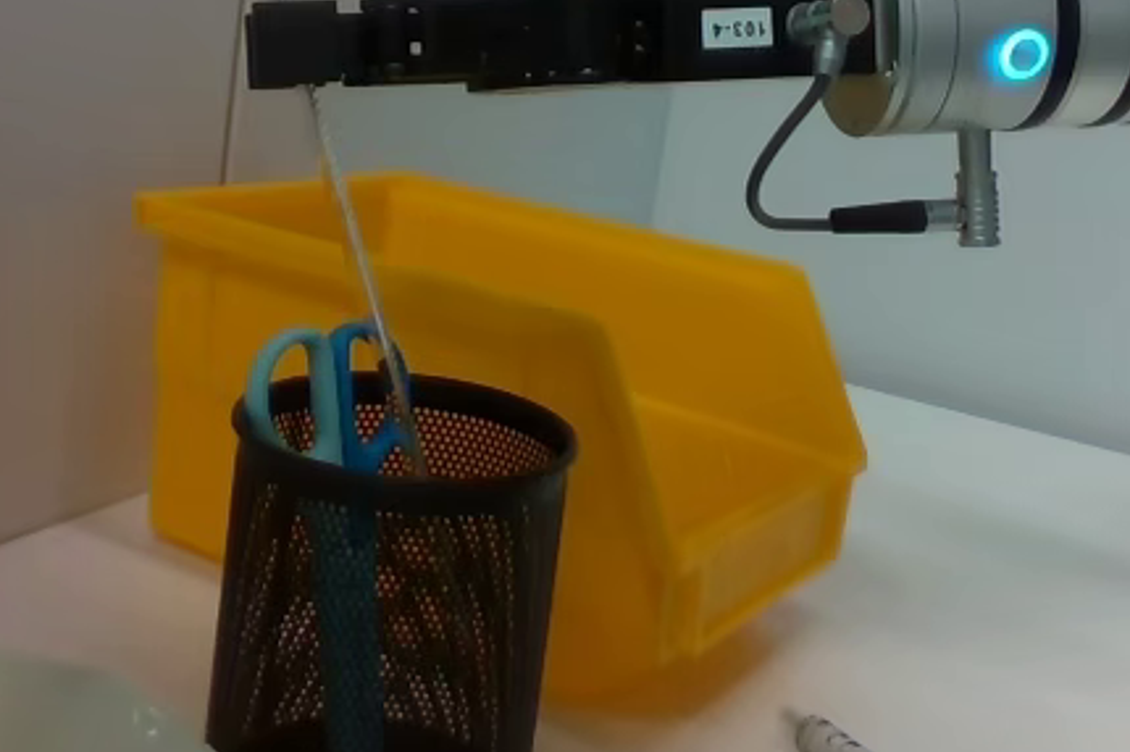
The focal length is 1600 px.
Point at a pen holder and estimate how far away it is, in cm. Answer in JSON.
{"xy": [382, 634], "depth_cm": 35.8}
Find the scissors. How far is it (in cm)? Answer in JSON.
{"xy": [340, 419], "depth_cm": 39.6}
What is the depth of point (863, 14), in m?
0.401
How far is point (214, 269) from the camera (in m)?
0.519
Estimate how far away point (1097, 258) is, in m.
0.852
